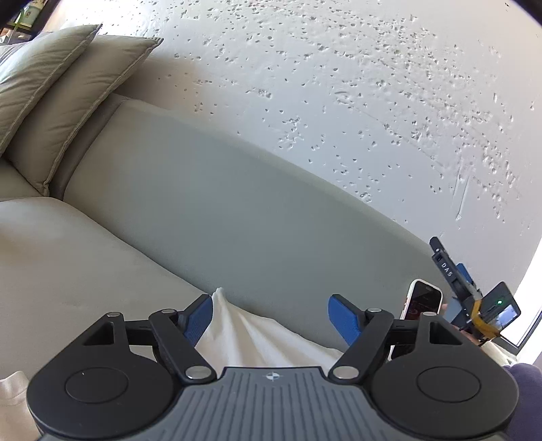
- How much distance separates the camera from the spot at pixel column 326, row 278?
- 0.406 meters.
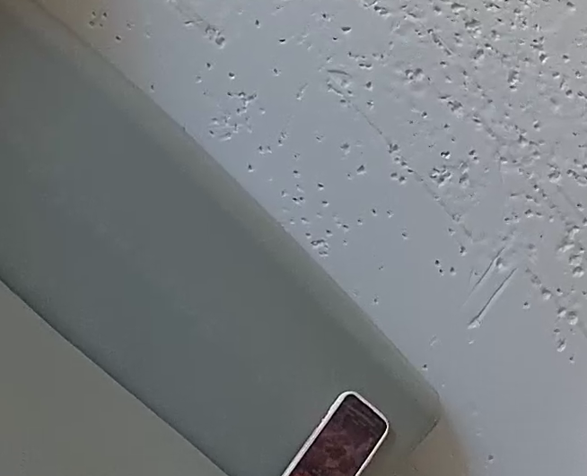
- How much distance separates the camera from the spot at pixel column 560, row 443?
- 1.013 meters.
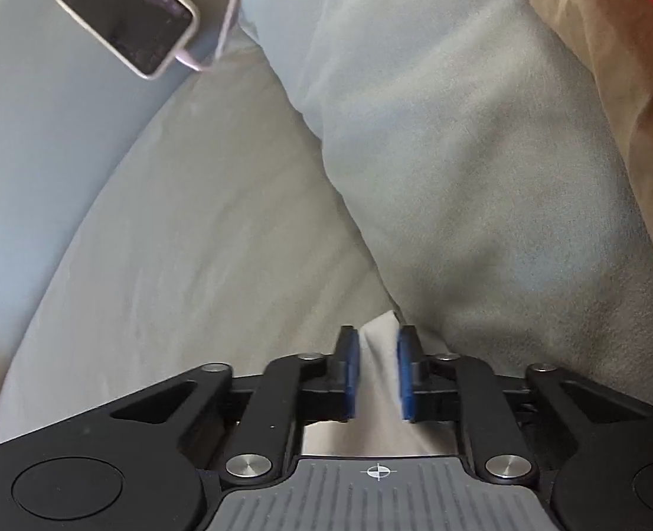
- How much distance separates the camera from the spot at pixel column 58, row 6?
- 0.316 meters.
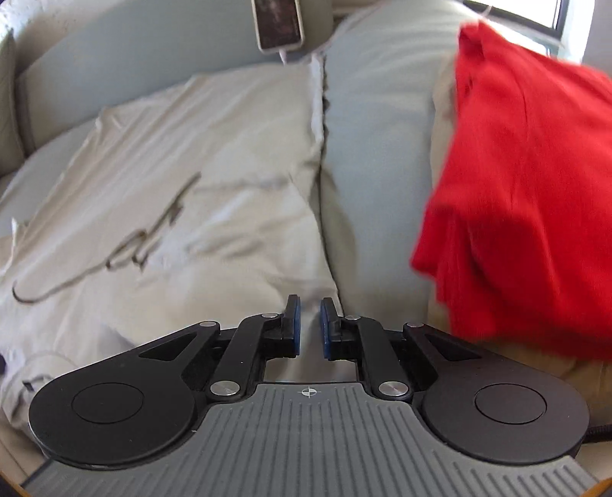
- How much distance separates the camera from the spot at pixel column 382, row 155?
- 0.208 meters.
